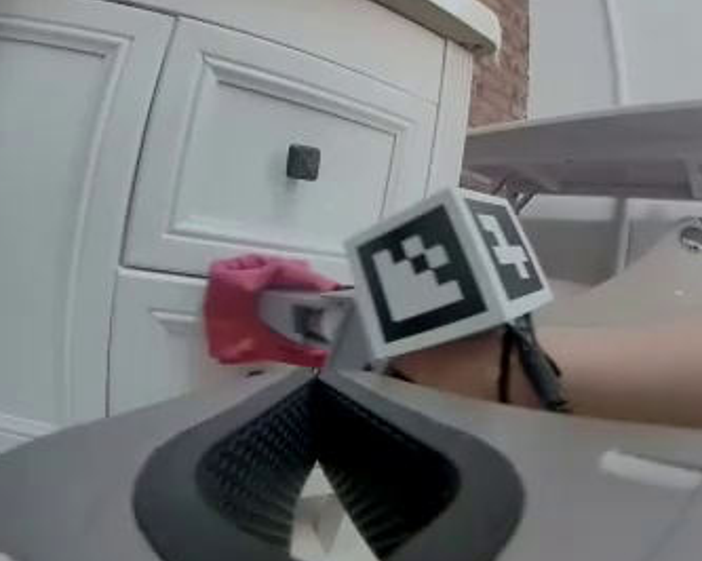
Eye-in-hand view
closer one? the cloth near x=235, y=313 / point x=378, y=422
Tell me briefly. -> Point x=378, y=422, I think.
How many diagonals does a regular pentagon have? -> A regular pentagon has five diagonals.
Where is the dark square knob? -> The knob is on the front of a white drawer.
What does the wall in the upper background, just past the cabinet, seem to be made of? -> Reddish-brown brick
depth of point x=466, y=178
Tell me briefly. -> The camera is 100.7 centimetres from point x=466, y=178.
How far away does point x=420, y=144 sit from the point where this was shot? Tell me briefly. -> The camera is 33.2 centimetres from point x=420, y=144.
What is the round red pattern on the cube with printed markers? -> The pattern isn't red or round; it's blocky black and white.
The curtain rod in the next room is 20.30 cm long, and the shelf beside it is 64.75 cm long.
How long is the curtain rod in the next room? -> 20.30 cm
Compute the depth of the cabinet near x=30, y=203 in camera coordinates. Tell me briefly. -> About 17.6 centimetres from the camera.
